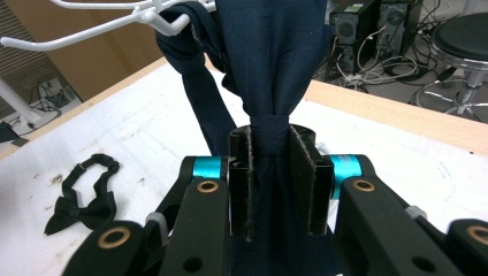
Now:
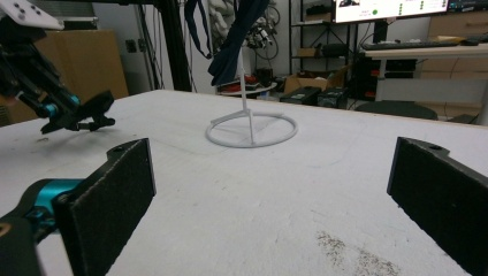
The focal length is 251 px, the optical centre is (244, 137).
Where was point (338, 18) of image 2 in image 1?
out of view
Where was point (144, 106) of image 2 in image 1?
[157, 103]
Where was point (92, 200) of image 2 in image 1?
on the gripper
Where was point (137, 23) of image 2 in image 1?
out of view
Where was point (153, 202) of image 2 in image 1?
out of view
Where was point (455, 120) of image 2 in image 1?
out of view
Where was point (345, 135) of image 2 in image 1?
hidden
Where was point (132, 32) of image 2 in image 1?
out of view
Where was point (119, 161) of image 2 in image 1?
on the gripper
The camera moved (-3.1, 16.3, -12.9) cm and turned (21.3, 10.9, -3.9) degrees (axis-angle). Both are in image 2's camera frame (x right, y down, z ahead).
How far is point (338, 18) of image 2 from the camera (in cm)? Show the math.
In image 1: out of view, so can't triangulate
Depth by eye ≈ 154.4 cm
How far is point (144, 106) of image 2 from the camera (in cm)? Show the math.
In image 1: (157, 103)
Lens distortion: small
Without the rotation = (157, 103) rotated by (-21.3, -10.9, 3.9) degrees = (96, 191)
Parallax in y = 191 - 106 = 85 px
Pixels from centre = 191 - 137 = 54 px
Depth = (focal length · move down - pixels from centre · move ahead) / parallax = (251 · 16.3 - 54 · (-12.9)) / 85 = (4091.3 - (-696.6)) / 85 = 4787.9 / 85 = 56.3 cm
